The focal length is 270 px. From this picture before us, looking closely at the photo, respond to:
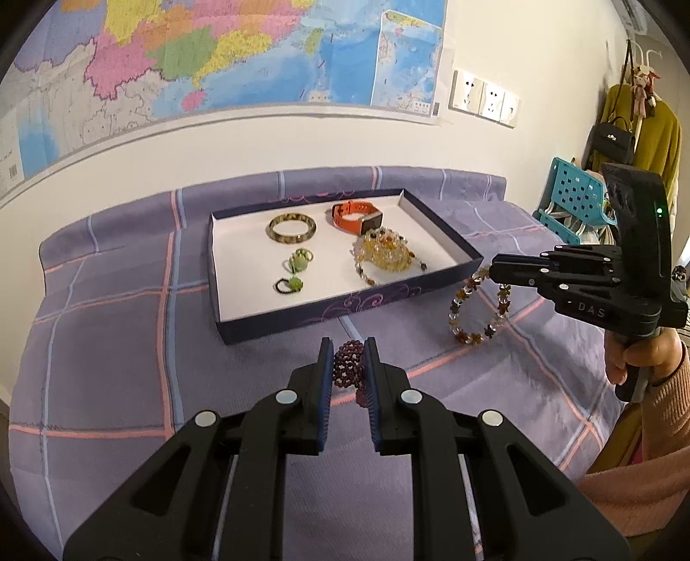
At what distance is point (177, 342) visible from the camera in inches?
7.68

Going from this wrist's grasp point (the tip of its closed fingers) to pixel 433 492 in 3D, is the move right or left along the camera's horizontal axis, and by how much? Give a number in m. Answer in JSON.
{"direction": "right", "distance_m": 0.020}

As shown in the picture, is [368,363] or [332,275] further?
[332,275]

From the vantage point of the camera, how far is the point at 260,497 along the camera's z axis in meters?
0.041

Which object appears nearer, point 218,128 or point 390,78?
point 218,128

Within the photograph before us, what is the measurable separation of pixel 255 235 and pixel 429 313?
0.748 feet

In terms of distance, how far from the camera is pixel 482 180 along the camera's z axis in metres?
0.560

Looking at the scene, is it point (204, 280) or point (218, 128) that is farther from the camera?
point (218, 128)

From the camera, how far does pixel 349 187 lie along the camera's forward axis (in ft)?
1.435

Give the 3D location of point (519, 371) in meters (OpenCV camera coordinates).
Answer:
(0.171, 0.091, 0.211)

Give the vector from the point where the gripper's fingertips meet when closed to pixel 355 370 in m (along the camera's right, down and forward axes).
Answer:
(0.004, 0.010, -0.006)

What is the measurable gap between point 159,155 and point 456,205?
0.510 metres

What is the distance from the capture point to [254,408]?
0.072 metres

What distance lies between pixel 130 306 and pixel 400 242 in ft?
1.057

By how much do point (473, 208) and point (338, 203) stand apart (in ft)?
0.893

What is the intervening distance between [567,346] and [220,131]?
0.549 m

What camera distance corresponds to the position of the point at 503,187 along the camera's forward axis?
0.606m

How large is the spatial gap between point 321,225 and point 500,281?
23.8 cm

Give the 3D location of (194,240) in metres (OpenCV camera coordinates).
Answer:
(-0.198, -0.050, 0.302)

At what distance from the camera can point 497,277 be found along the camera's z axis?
0.647ft

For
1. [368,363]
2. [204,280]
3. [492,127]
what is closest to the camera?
[368,363]

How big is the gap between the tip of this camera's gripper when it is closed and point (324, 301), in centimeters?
9.2

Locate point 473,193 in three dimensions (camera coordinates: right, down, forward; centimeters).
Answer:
(30.9, -20.7, 57.0)

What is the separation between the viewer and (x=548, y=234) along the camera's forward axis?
0.443 meters

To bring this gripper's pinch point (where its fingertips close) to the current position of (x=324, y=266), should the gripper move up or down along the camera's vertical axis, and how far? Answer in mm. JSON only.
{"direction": "up", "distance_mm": 49}

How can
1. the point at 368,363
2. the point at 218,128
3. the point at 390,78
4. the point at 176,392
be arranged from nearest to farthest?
1. the point at 368,363
2. the point at 176,392
3. the point at 218,128
4. the point at 390,78

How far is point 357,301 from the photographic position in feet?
0.786
